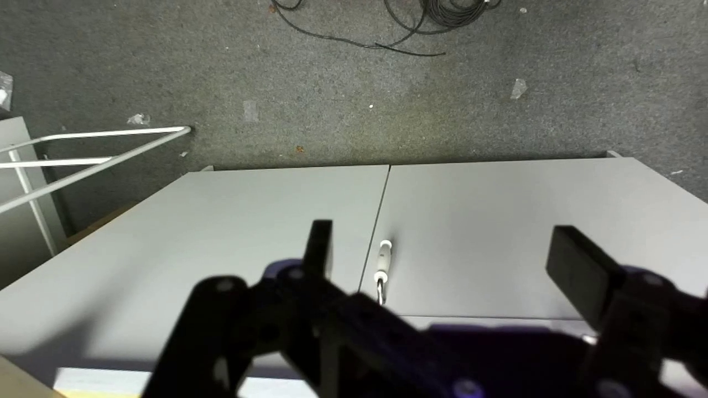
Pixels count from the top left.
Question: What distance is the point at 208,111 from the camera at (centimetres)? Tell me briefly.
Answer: Roughly 135 cm.

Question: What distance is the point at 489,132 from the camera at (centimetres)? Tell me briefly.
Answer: Roughly 122 cm.

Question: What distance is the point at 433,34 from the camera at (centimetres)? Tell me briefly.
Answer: Roughly 116 cm.

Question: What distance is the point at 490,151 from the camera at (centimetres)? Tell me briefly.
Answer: Roughly 124 cm.

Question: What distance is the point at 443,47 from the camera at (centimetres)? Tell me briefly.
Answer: Roughly 117 cm.

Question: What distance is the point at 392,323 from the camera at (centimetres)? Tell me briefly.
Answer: Roughly 9 cm.

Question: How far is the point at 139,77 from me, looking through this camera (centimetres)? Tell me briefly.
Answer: Its depth is about 135 cm.

